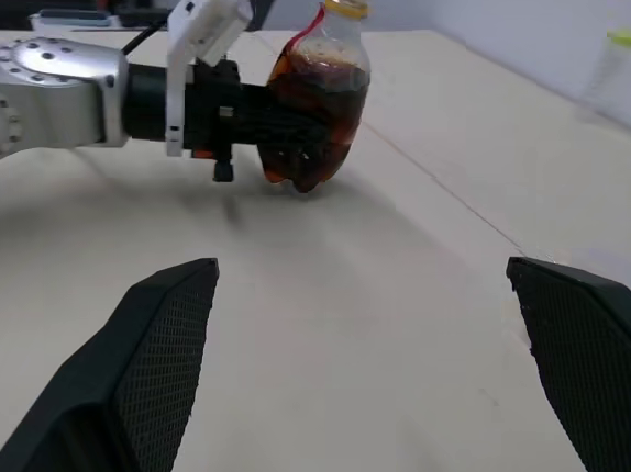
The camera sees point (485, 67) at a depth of 70.2 centimeters.
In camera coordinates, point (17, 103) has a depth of 23.6 centimeters.
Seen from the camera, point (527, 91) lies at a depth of 63.5 centimeters.
